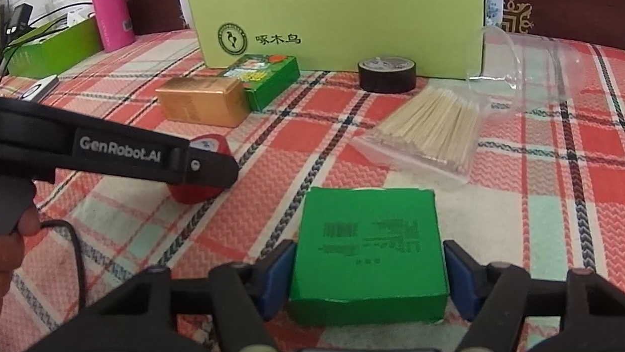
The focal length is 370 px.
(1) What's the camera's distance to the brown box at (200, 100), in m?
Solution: Roughly 0.260 m
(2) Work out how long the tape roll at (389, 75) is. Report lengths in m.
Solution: Roughly 0.044 m
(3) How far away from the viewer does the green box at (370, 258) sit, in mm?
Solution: Roughly 128 mm
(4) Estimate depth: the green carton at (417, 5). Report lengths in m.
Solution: Roughly 0.266 m
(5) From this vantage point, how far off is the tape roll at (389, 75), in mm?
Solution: Roughly 279 mm
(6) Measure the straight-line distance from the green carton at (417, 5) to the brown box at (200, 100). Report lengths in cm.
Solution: Roughly 17.9 cm
